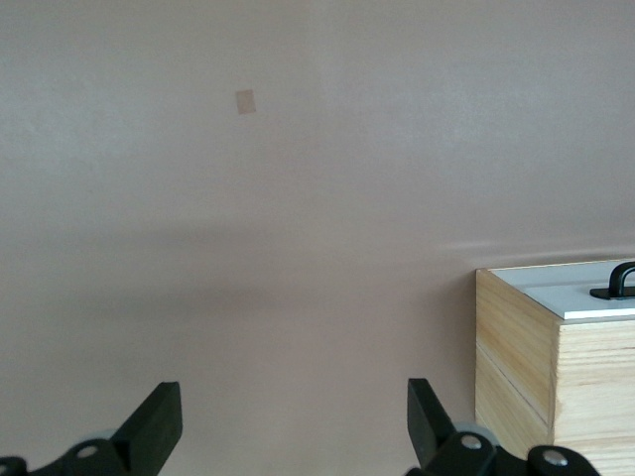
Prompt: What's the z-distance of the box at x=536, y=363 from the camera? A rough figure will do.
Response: Close to 17 in.

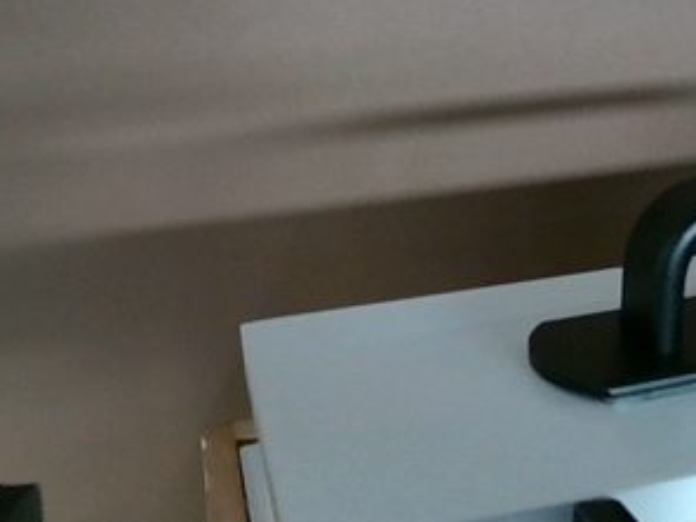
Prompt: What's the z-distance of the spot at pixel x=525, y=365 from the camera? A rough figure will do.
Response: Close to 7 in.

